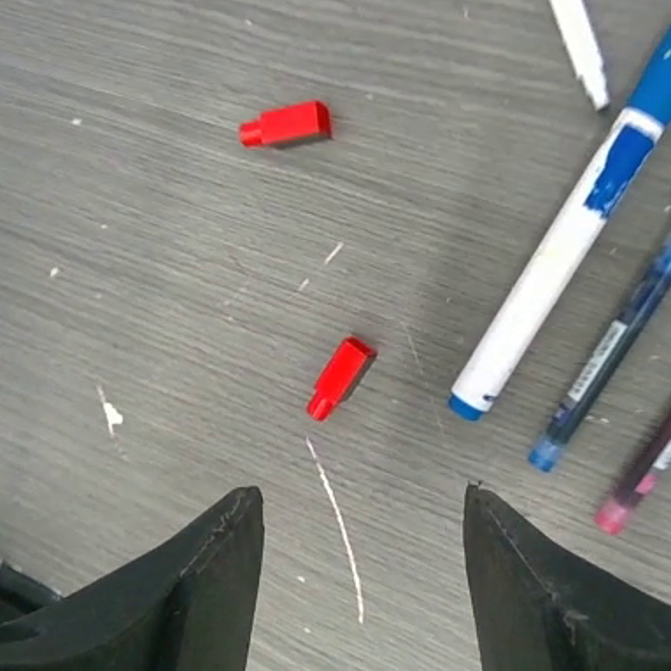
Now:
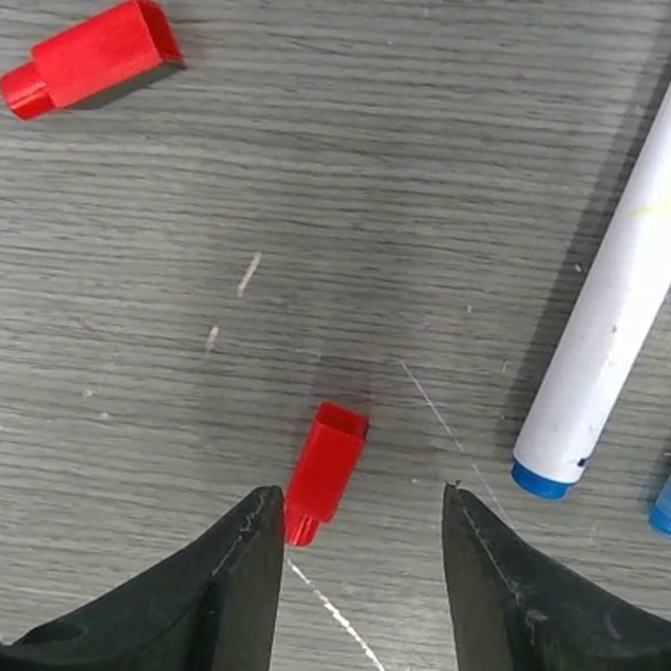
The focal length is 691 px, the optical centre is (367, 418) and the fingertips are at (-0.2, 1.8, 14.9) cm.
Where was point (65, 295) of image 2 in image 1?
[233, 243]
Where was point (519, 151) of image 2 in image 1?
[492, 217]
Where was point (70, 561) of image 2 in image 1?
[179, 407]
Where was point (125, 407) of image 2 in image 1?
[243, 315]
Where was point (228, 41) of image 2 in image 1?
[357, 131]
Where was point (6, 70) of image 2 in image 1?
[243, 122]
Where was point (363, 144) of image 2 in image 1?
[411, 196]
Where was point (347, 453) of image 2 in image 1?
[358, 372]
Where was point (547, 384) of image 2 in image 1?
[476, 355]
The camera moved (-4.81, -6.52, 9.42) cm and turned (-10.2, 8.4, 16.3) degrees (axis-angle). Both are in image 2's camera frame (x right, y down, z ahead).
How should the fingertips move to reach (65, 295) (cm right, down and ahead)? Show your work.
Match in image 1: (233, 243)
Lens distortion: small
With the camera's turn undone = (233, 243) rotated by (10.2, -8.4, -16.3) degrees = (45, 160)
Parallax in y = 160 − 295 = -135 px
Pixels from centre = 160 − 418 = -258 px
Depth = (focal length × move down − pixels from centre × move ahead) ÷ parallax = (691 × (-6.52) − (-258) × 9.42) ÷ (-135) = (-4505.32 − (-2430.36)) ÷ (-135) = -2074.96 ÷ (-135) = 15.4 cm
Right of the camera = (x − centre x) × depth ÷ focal length = (65 − 367) × 15.4 ÷ 691 = -6.7 cm
Down from the camera = (y − centre y) × depth ÷ focal length = (295 − 418) × 15.4 ÷ 691 = -2.7 cm
From the fingertips = (right, down, depth) − fingertips = (-6.7, -2.7, 15.4) − (-0.2, 1.8, 14.9) = (-6.5, -4.5, 0.5) cm
Between the fingers? no
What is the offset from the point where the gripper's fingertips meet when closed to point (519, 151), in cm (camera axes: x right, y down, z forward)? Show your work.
Match in image 1: (492, 217)
Lens distortion: small
With the camera's turn undone = (492, 217) rotated by (10.2, -8.4, -16.3) degrees = (313, 64)
Parallax in x = 313 − 519 = -206 px
Pixels from centre = 313 − 367 = -54 px
Depth = (focal length × move right − pixels from centre × move ahead) ÷ parallax = (691 × (-4.81) − (-54) × 9.42) ÷ (-206) = (-3323.71 − (-508.68)) ÷ (-206) = -2815.03 ÷ (-206) = 13.7 cm
Right of the camera = (x − centre x) × depth ÷ focal length = (519 − 367) × 13.7 ÷ 691 = 3.0 cm
Down from the camera = (y − centre y) × depth ÷ focal length = (151 − 418) × 13.7 ÷ 691 = -5.3 cm
From the fingertips = (right, down, depth) − fingertips = (3.0, -5.3, 13.7) − (-0.2, 1.8, 14.9) = (3.2, -7.1, -1.2) cm
Between the fingers? no
